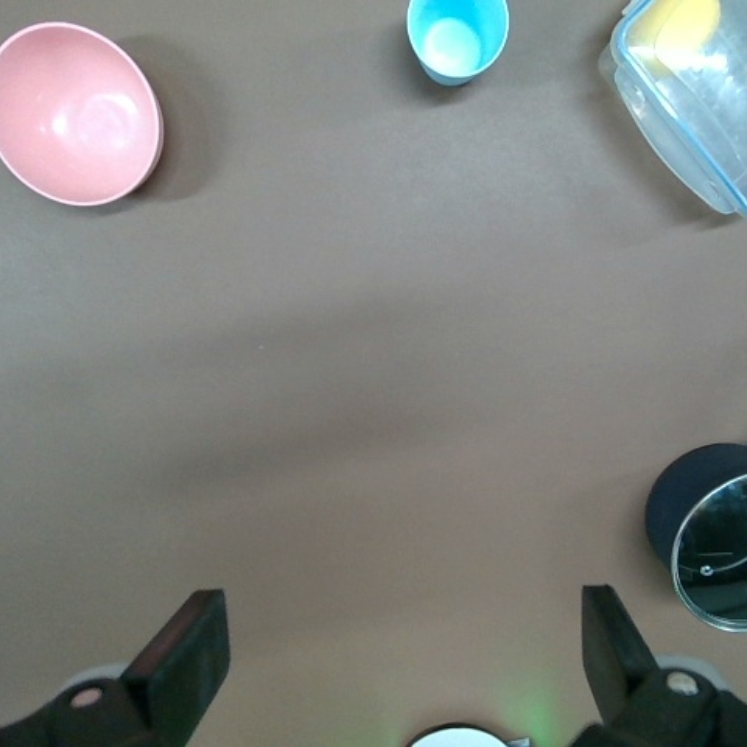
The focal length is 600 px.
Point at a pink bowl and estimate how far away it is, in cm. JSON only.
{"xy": [72, 109], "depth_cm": 50.8}
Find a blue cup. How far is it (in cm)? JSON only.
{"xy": [455, 35], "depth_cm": 51.7}
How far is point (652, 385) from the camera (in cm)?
61.0
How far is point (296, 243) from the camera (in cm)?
55.8
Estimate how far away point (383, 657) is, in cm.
67.6
